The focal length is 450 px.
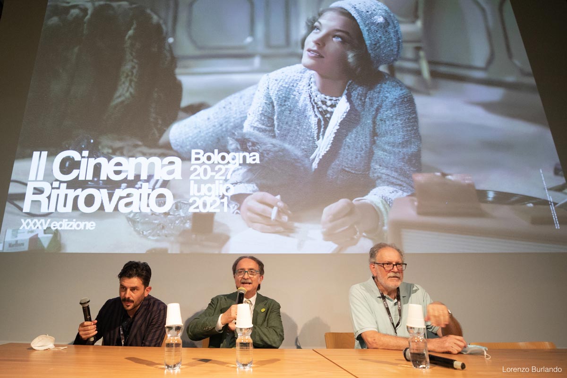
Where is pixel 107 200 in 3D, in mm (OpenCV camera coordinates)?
(-1356, 86, 3463)

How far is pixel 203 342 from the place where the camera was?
2.87 m

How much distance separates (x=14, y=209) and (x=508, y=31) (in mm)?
4361

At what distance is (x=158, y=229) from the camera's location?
11.3 ft

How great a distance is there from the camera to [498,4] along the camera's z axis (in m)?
4.04

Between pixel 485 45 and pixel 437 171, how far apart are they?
50.9 inches

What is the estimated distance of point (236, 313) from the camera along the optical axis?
79.0 inches

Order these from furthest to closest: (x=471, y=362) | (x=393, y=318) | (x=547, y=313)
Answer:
(x=547, y=313), (x=393, y=318), (x=471, y=362)

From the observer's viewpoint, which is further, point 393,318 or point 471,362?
point 393,318

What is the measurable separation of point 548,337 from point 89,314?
3.16 m

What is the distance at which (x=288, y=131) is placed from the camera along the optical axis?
141 inches

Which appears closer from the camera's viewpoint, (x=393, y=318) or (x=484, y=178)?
(x=393, y=318)

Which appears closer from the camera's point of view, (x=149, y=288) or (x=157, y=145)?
(x=149, y=288)

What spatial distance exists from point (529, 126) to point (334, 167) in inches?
65.5

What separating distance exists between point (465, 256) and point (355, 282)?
88cm

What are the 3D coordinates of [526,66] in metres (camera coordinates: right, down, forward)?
(2.09, -1.05, 3.87)

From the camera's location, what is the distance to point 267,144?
358cm

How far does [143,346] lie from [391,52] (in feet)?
9.71

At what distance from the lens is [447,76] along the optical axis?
12.5ft

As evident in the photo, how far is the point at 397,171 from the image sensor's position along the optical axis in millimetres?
3525

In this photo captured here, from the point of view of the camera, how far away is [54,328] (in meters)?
3.32

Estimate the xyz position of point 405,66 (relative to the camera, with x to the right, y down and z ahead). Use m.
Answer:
(1.03, -1.03, 3.80)

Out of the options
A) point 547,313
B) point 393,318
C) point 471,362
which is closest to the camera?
point 471,362
